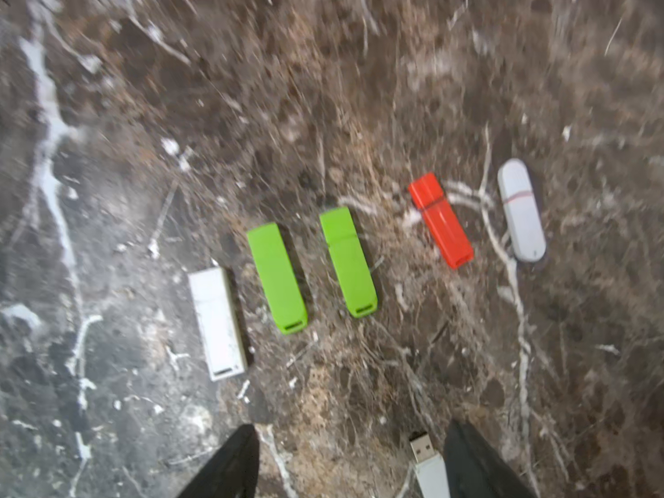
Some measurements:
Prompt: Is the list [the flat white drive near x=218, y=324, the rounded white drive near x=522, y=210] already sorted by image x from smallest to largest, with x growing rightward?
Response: Yes

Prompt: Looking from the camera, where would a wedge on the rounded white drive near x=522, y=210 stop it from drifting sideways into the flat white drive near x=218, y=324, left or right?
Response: Left

